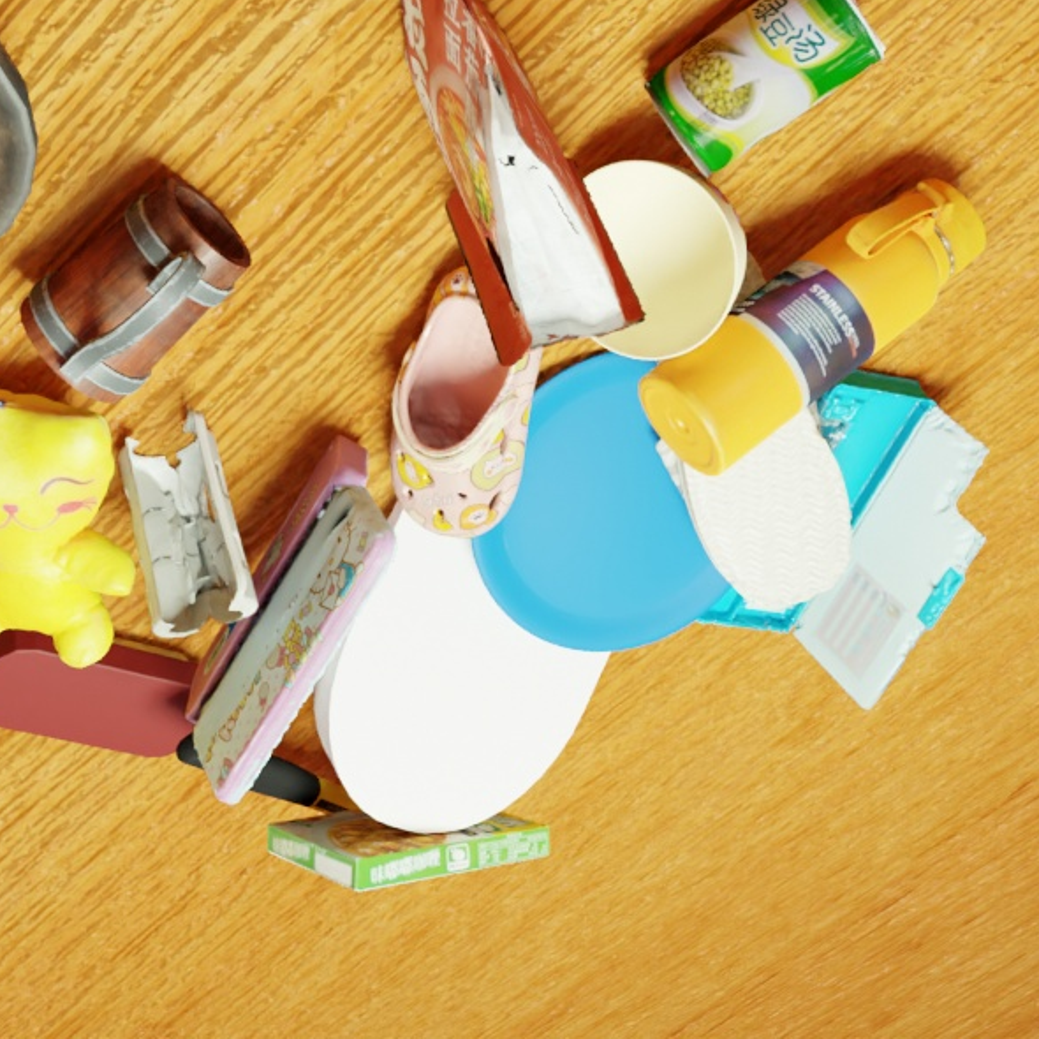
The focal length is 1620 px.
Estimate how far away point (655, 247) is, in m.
0.931
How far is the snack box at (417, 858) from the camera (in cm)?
120.0
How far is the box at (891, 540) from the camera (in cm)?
117.6
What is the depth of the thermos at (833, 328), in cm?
98.7
